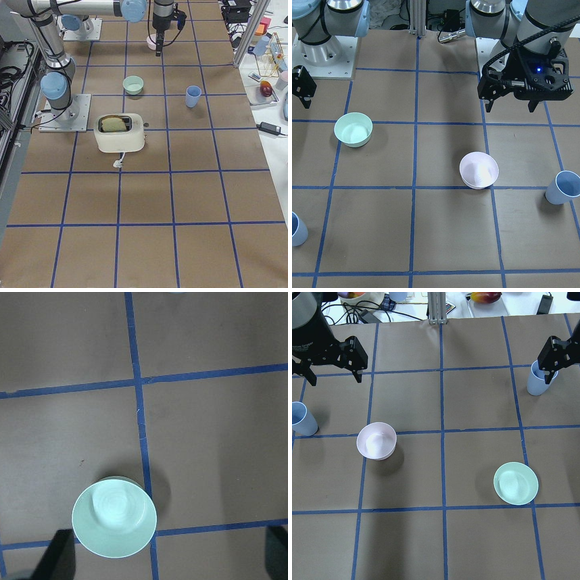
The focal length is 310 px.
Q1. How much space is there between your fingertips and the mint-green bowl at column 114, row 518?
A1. roughly 13.4 in

